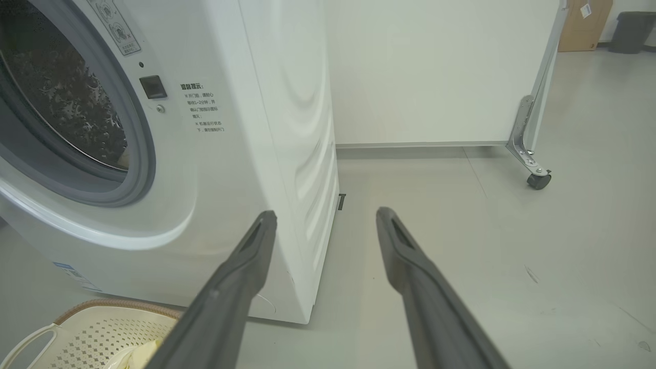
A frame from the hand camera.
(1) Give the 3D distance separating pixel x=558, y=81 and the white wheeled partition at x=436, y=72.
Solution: The distance is about 50.6 inches.
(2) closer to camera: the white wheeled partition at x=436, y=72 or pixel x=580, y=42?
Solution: The white wheeled partition at x=436, y=72 is closer.
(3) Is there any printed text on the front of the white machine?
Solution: Yes, there is.
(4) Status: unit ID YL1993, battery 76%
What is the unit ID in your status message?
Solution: YL1993
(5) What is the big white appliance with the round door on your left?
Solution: A front-loading washing machine or dryer
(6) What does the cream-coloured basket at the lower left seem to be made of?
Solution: It seems to be made of plastic.
